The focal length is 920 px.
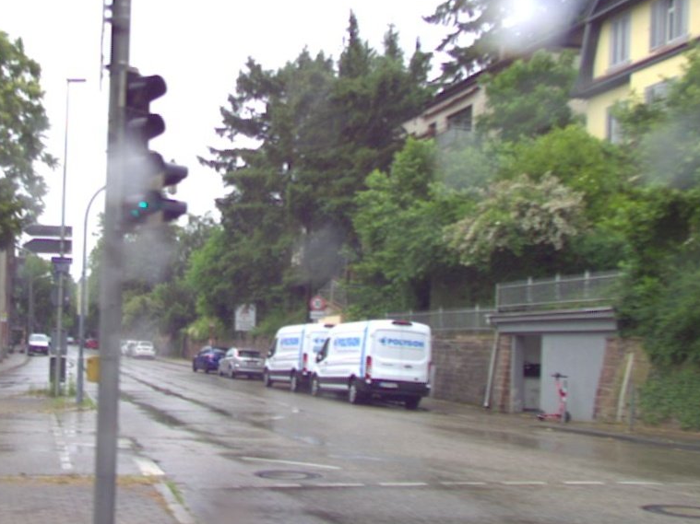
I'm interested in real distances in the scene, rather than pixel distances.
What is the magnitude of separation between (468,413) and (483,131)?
1515 cm

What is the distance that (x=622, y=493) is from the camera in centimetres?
1032

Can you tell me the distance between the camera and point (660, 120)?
23693mm

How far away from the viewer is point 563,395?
2514 cm

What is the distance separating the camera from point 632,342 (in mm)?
23621

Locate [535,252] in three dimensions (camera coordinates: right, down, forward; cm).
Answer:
(539, -22, 3012)

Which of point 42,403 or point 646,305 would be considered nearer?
point 646,305

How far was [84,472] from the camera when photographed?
10.6 metres

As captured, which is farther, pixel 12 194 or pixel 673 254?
pixel 12 194

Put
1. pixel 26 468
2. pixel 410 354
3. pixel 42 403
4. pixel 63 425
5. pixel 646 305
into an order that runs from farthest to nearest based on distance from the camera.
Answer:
pixel 410 354 > pixel 42 403 > pixel 646 305 > pixel 63 425 > pixel 26 468

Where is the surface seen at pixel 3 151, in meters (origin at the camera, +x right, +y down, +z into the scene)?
(-11.65, -3.73, 29.83)

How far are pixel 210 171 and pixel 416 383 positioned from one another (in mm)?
33086

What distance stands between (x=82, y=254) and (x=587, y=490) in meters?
15.0

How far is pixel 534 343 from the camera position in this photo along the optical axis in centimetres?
2880

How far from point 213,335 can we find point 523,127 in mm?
32485

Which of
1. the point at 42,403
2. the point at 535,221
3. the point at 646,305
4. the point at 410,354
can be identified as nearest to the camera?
the point at 646,305

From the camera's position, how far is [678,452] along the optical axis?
18276 mm

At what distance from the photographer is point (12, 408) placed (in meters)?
22.5

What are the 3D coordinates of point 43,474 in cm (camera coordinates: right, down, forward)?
(-354, 242, 1021)

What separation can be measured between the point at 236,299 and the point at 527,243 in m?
21.1

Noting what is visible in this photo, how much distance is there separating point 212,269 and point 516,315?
31781 millimetres

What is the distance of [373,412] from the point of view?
26.7 metres

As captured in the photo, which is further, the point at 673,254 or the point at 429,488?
the point at 673,254
